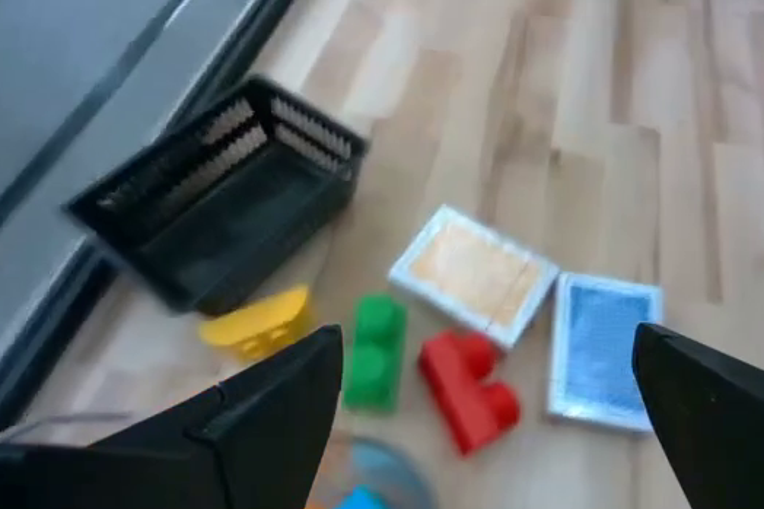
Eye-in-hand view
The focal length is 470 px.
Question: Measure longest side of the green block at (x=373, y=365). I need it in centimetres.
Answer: approximately 6.3 cm

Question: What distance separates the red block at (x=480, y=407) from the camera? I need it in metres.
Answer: approximately 0.250 m

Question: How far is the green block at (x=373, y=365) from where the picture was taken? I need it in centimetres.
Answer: approximately 25.3 cm

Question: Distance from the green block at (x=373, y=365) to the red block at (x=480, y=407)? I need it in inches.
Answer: approximately 2.4 in

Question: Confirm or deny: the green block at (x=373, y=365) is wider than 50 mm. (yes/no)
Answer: no

